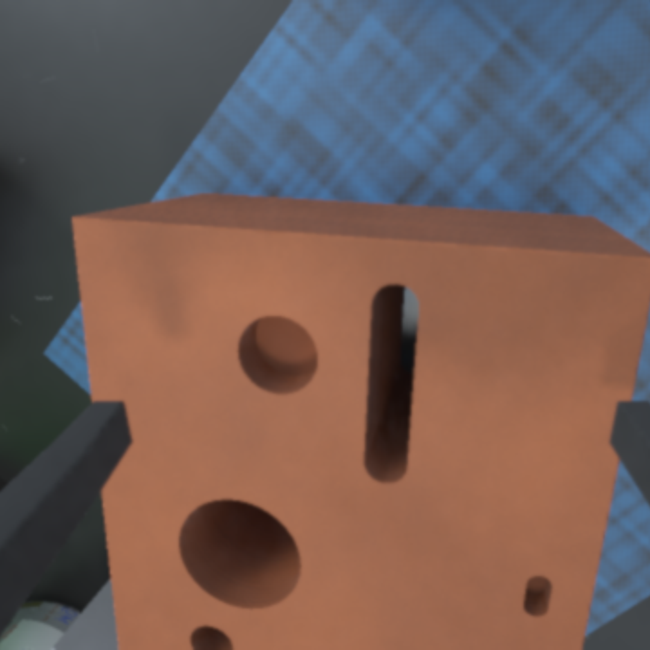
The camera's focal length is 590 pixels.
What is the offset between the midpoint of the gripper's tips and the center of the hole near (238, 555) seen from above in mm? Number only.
74
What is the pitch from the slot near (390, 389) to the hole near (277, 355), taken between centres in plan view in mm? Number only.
30
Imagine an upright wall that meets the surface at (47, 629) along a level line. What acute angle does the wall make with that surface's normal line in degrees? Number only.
90
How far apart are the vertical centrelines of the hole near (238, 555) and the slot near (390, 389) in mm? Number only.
72
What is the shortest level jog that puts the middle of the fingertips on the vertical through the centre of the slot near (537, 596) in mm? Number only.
73
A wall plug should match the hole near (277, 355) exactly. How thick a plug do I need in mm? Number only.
22
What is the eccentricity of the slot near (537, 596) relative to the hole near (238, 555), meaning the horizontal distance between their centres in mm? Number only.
84
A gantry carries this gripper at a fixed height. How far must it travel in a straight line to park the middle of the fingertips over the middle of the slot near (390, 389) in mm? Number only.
4
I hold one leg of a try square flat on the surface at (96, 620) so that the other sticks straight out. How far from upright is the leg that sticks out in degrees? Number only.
90
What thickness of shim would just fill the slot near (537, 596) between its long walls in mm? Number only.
7
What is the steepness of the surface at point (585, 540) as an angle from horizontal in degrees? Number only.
0
